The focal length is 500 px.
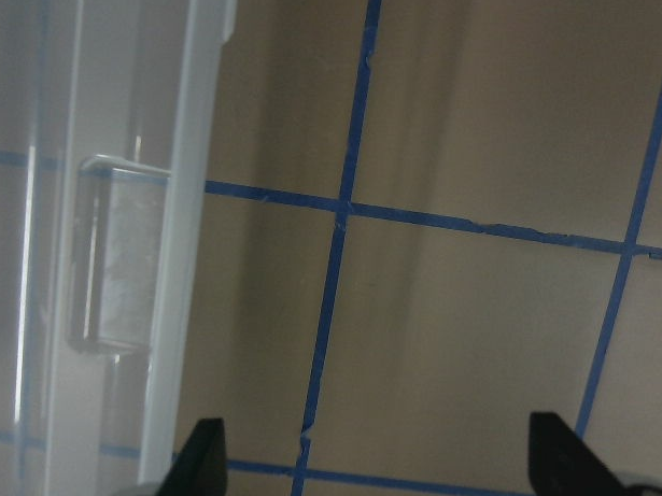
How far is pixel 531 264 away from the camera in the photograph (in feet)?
1.353

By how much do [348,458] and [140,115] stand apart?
13.19 inches

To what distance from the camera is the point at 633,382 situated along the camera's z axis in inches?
17.15

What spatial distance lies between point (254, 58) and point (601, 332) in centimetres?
36.4

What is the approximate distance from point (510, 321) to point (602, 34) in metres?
0.236

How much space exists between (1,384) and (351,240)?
319 mm

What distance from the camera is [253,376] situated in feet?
1.399

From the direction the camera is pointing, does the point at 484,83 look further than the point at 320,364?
No

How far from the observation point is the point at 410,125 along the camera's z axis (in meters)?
0.388

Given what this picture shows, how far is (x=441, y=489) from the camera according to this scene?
0.452 meters

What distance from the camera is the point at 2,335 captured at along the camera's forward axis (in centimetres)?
41.5

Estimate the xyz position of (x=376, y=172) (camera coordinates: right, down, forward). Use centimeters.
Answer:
(3.6, -6.0, 39.5)

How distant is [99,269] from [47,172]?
0.276 ft

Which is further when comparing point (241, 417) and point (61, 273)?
point (241, 417)

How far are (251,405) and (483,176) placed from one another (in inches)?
10.72

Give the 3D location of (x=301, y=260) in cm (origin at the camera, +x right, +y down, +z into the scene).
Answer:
(-2.4, 1.1, 40.8)

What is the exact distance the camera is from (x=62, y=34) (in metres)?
0.371

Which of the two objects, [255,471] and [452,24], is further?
[255,471]

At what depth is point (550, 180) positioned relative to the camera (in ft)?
1.309

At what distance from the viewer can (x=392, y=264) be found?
0.410 metres

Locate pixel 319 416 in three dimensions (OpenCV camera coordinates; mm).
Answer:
(-10, 147, 435)
